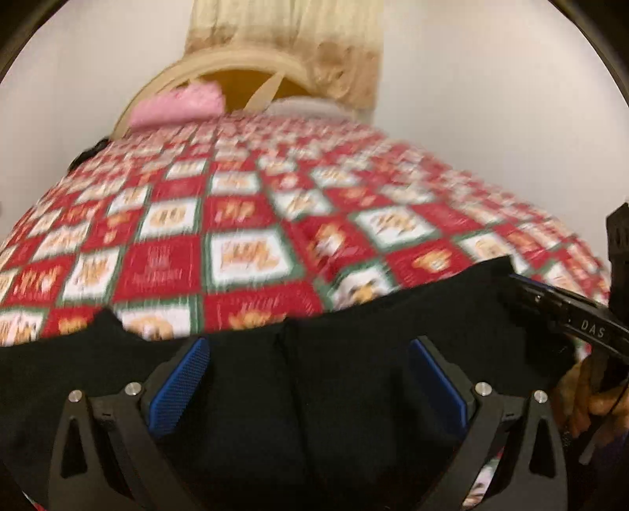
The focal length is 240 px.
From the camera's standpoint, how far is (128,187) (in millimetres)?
351

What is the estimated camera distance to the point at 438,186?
0.498 m

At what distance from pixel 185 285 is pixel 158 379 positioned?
0.442ft

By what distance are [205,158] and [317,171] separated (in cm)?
25.6

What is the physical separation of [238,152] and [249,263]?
0.419m

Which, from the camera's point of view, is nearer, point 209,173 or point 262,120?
point 209,173

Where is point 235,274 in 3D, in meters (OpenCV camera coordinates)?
(-0.065, 0.005, 0.213)

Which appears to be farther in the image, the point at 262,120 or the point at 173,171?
the point at 262,120

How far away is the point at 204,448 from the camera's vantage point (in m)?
0.084

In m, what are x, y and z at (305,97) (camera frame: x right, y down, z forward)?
(-0.015, -1.244, 1.425)

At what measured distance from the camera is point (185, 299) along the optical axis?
0.182 m

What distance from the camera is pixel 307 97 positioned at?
4.691 feet

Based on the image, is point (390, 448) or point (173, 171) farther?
point (173, 171)

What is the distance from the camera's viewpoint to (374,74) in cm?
138.7

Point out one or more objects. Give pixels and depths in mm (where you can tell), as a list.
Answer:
- curved cream headboard (236, 65)
- pink pillow (177, 104): 951 mm

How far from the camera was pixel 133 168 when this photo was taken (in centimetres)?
45.2

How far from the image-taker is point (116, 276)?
0.189 meters

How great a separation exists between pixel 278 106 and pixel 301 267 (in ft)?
4.821
